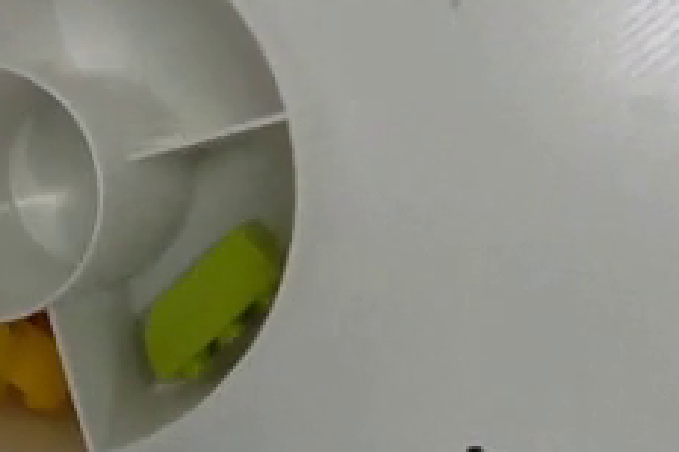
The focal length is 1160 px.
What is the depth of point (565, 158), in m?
0.363
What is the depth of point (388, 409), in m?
0.386
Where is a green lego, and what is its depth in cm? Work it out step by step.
Position in the image: (216, 299)
Edge pixels: (151, 366), (277, 241)
Size in the image = √((277 − 151)² + (366 − 241)²) = 177 px
Physical size ≈ 5.1 cm
Distance from the camera = focal length × physical size / size in the image = 1160 × 5.1 / 177 = 33.4 cm
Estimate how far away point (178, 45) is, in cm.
36.9
